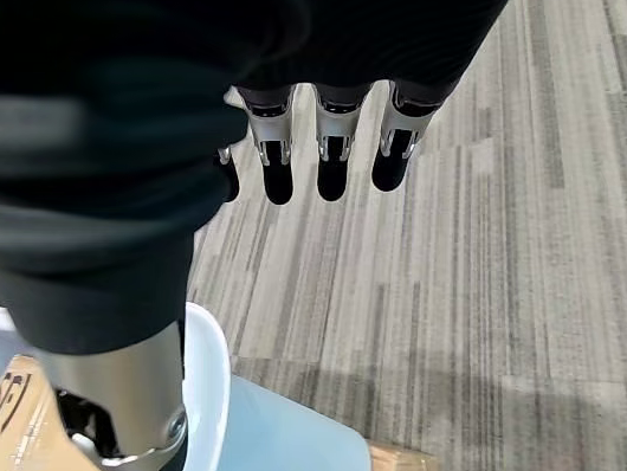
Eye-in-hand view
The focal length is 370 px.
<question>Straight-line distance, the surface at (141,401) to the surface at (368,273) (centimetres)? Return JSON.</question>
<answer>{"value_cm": 61}</answer>
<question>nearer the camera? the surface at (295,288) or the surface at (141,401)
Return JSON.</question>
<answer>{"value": "surface at (141,401)"}</answer>
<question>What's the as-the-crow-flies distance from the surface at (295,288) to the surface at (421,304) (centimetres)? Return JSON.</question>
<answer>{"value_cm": 26}</answer>
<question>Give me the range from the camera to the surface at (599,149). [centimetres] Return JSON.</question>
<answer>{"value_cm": 56}</answer>
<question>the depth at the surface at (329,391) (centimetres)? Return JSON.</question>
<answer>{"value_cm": 60}</answer>
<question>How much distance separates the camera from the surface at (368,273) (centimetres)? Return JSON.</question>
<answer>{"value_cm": 67}</answer>
